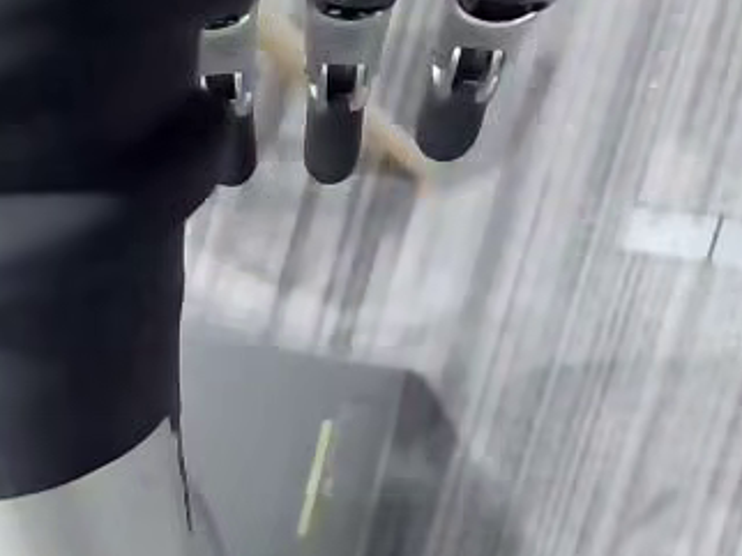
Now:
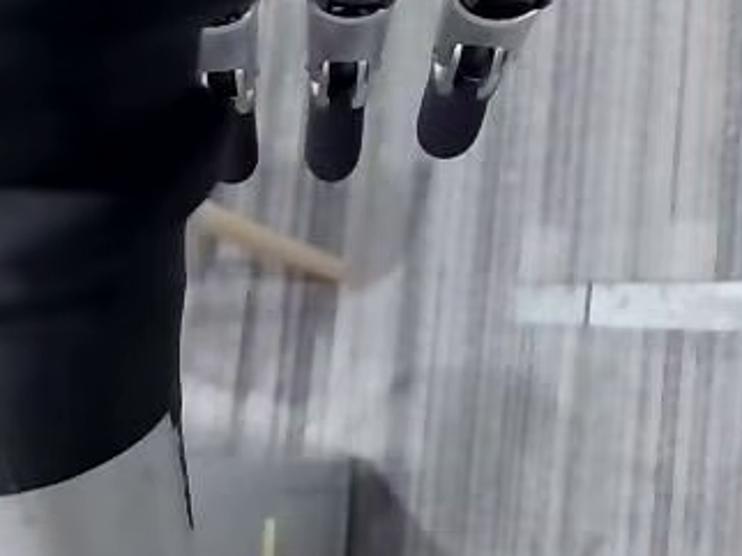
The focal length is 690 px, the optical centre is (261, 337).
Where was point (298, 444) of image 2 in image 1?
[343, 350]
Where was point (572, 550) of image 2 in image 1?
[640, 498]
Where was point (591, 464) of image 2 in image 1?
[681, 412]
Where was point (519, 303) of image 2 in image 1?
[633, 228]
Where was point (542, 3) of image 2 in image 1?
on the gripper
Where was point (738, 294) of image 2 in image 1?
out of view
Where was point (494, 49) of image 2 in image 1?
on the gripper
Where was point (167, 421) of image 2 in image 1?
on the gripper
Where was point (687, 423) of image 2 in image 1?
out of view
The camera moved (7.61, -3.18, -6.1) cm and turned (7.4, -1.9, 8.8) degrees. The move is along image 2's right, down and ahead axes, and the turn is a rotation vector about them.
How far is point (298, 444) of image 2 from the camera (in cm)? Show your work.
In image 1: (343, 350)
Lens distortion: small
Without the rotation = (343, 350) rotated by (-7.4, 1.9, -8.8) degrees = (375, 425)
Disparity in x = 375 - 298 = 77 px
Pixels from centre = 375 - 261 = 114 px
Depth = (focal length * move right - pixels from centre * move ahead) / disparity = (690 * 7.61 - 114 * (-6.1)) / 77 = (5250.9 - (-695.4)) / 77 = 5946.3 / 77 = 77.2 cm
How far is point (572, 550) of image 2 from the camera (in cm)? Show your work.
In image 1: (640, 498)
Lens distortion: small
Without the rotation = (640, 498) rotated by (-7.4, 1.9, -8.8) degrees = (713, 533)
Disparity in x = 713 - 572 = 141 px
Pixels from centre = 713 - 261 = 452 px
Depth = (focal length * move right - pixels from centre * move ahead) / disparity = (690 * 7.61 - 452 * (-6.1)) / 141 = (5250.9 - (-2757.2)) / 141 = 8008.1 / 141 = 56.8 cm
